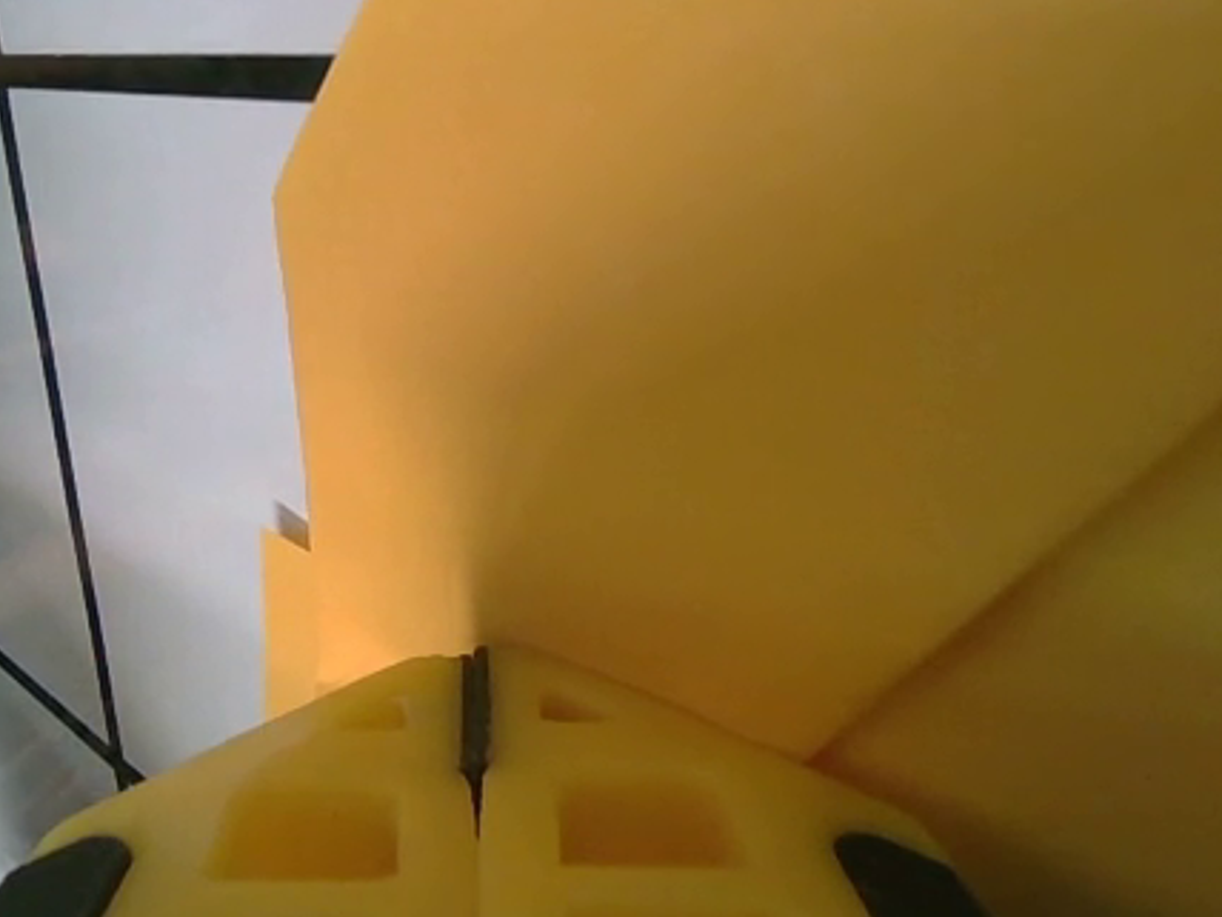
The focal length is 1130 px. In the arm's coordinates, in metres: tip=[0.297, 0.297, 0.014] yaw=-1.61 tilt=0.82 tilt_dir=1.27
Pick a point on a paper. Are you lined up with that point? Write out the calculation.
Paper: pixel (826, 175)
Going straight down, the gripper lands at: (500, 703)
Gap right in the picture: about 0.027 m
Gap up in the picture: about 0.048 m
Picture right, in the arm's axes = (cos(yaw), sin(yaw)) = (cos(-1.61), sin(-1.61)) = (-0.039, -0.999)
Picture up, in the arm's axes = (-sin(yaw), cos(yaw)) = (0.999, -0.039)
Move = gap right * picture right + gap up * picture up = 0.027 * (-0.039, -0.999) + 0.048 * (0.999, -0.039) = (0.047, -0.029) m
Target = tip + move = (0.297, 0.297) + (0.047, -0.029) = (0.344, 0.268) m
Length of the move = sqrt(0.047^2 + (-0.029)^2) = 0.055 m
Lined up (within 0.02 m)? 0.055 >= 0.02, so no
